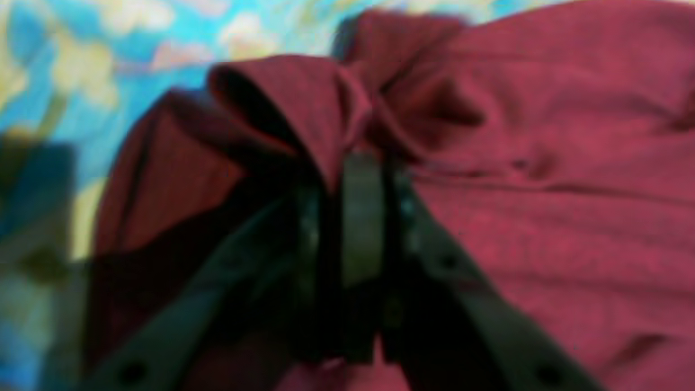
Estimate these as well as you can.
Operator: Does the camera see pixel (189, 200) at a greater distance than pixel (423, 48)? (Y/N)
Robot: N
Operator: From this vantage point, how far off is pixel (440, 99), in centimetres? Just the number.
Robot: 13.3
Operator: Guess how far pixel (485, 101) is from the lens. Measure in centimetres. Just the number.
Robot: 13.8
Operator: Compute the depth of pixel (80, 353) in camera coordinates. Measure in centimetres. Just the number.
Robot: 11.3
